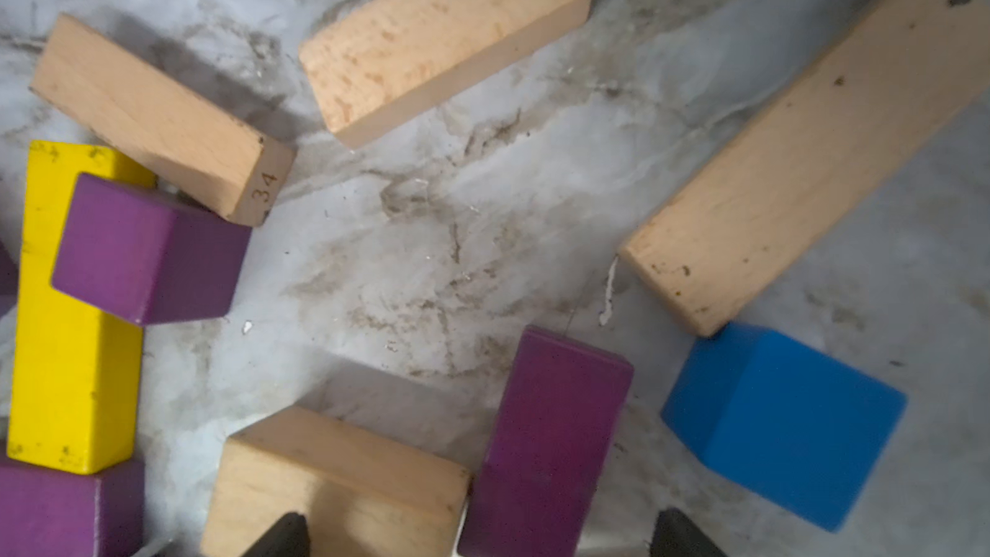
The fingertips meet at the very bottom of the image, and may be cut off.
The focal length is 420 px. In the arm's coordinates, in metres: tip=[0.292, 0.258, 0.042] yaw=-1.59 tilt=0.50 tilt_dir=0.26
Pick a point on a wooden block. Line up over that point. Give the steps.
Wooden block: pixel (341, 506)
Where the gripper would land: (492, 509)
Error right in the picture ≈ -0.033 m
Error up in the picture ≈ 0.005 m
Picture right, in the arm's axes = (cos(yaw), sin(yaw)) = (cos(-1.59), sin(-1.59)) = (-0.019, -1.000)
Picture up, in the arm's axes = (-sin(yaw), cos(yaw)) = (1.000, -0.019)
Move = error right · picture right + error up · picture up = -0.033 · (-0.019, -1.000) + 0.005 · (1.000, -0.019) = (0.006, 0.033) m
New position = tip + move = (0.292, 0.258) + (0.006, 0.033) = (0.298, 0.291) m
Length of the move = √(0.006² + 0.033²) = 0.034 m
Lined up to begin with (within 0.02 m)? 0.034 ≥ 0.02, so no
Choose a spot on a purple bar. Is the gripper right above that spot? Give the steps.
Purple bar: pixel (547, 456)
Where the gripper would land: (492, 509)
Error right in the picture ≈ 0.014 m
Error up in the picture ≈ 0.013 m
Picture right, in the arm's axes = (cos(yaw), sin(yaw)) = (cos(-1.59), sin(-1.59)) = (-0.019, -1.000)
Picture up, in the arm's axes = (-sin(yaw), cos(yaw)) = (1.000, -0.019)
Move = error right · picture right + error up · picture up = 0.014 · (-0.019, -1.000) + 0.013 · (1.000, -0.019) = (0.013, -0.014) m
New position = tip + move = (0.292, 0.258) + (0.013, -0.014) = (0.305, 0.244) m
Length of the move = √(0.013² + (-0.014)²) = 0.019 m
Lined up (within 0.02 m)? 0.019 < 0.02, so yes
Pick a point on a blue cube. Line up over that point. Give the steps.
Blue cube: pixel (785, 423)
Where the gripper would land: (492, 509)
Error right in the picture ≈ 0.060 m
Error up in the picture ≈ 0.027 m
Picture right, in the arm's axes = (cos(yaw), sin(yaw)) = (cos(-1.59), sin(-1.59)) = (-0.019, -1.000)
Picture up, in the arm's axes = (-sin(yaw), cos(yaw)) = (1.000, -0.019)
Move = error right · picture right + error up · picture up = 0.060 · (-0.019, -1.000) + 0.027 · (1.000, -0.019) = (0.026, -0.061) m
New position = tip + move = (0.292, 0.258) + (0.026, -0.061) = (0.318, 0.197) m
Length of the move = √(0.026² + (-0.061)²) = 0.066 m
Lined up to begin with (within 0.02 m)? 0.066 ≥ 0.02, so no
